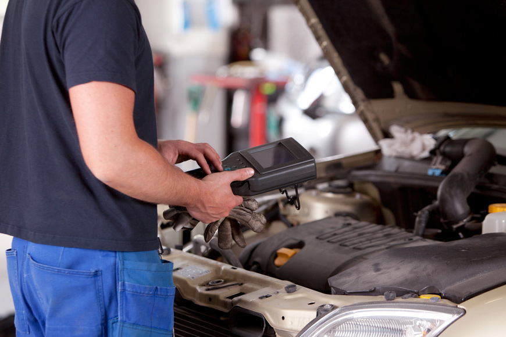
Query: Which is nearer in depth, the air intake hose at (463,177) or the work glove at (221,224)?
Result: work glove
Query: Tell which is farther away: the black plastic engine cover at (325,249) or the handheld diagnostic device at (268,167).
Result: black plastic engine cover
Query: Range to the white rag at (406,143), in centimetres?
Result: 241
